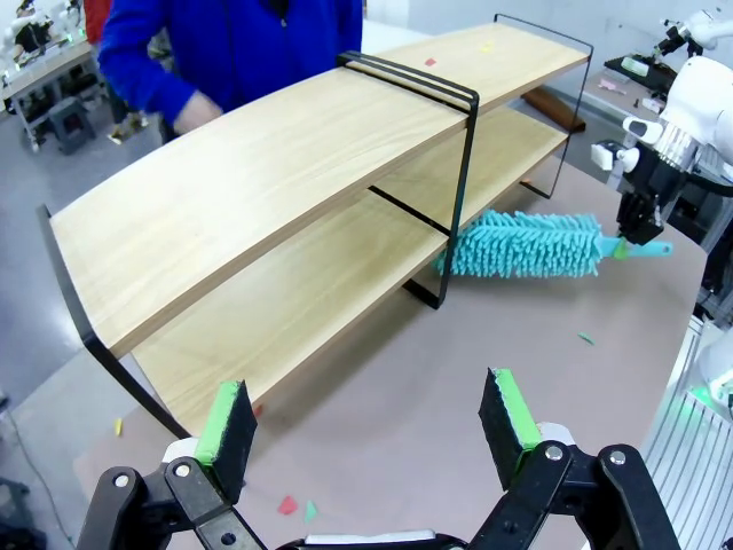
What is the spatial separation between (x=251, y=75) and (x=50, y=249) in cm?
60.4

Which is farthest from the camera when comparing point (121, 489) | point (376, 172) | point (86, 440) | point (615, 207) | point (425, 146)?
point (86, 440)

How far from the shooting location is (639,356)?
591 millimetres

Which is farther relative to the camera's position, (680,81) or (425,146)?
(680,81)

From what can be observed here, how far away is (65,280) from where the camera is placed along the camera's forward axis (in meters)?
0.243

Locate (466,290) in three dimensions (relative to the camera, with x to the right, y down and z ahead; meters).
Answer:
(0.170, 0.016, 0.688)

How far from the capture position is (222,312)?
0.472 meters

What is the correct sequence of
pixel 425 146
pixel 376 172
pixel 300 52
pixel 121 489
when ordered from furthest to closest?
1. pixel 300 52
2. pixel 425 146
3. pixel 376 172
4. pixel 121 489

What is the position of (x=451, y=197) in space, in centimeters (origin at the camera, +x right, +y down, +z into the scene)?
(12.6, -12.3, 59.7)

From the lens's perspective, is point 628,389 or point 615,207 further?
point 615,207

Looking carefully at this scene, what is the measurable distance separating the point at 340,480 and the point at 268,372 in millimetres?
188

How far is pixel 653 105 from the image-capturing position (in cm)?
143.9

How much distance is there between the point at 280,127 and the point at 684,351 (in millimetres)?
938

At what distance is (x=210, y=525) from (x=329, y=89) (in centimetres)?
46.1

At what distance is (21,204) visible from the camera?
2.369 meters

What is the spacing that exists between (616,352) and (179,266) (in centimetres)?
65.3

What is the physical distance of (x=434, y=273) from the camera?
715 millimetres

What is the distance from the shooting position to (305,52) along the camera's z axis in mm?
737

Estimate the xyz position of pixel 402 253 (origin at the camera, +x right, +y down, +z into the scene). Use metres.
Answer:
(0.046, -0.035, 0.528)

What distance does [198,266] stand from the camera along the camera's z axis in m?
0.273

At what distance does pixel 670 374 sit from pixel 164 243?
75.3cm

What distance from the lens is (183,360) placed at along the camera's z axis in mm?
429

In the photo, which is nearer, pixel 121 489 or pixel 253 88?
pixel 121 489
